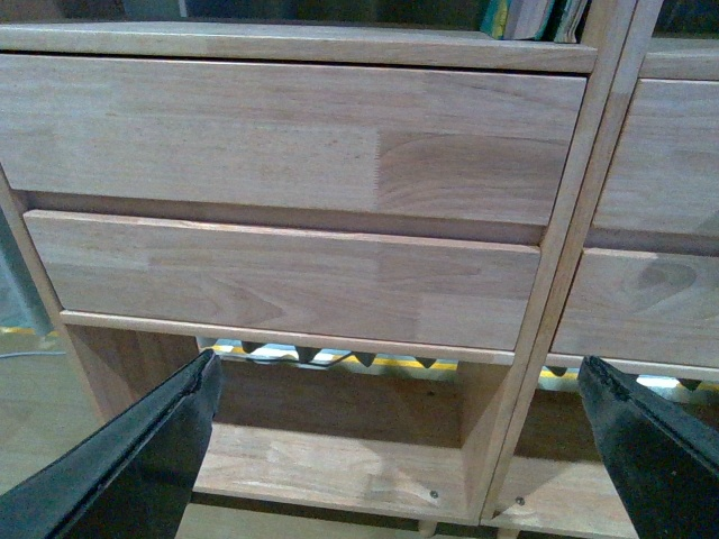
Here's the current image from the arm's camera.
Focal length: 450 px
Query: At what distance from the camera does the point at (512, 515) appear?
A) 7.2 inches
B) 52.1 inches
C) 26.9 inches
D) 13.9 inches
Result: C) 26.9 inches
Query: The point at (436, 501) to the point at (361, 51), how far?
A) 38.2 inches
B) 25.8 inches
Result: B) 25.8 inches
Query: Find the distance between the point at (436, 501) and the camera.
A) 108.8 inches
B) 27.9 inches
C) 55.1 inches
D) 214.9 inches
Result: B) 27.9 inches
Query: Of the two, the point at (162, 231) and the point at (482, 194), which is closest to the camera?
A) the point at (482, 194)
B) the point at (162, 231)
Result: A) the point at (482, 194)
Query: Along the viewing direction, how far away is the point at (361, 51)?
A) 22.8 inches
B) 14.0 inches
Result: B) 14.0 inches
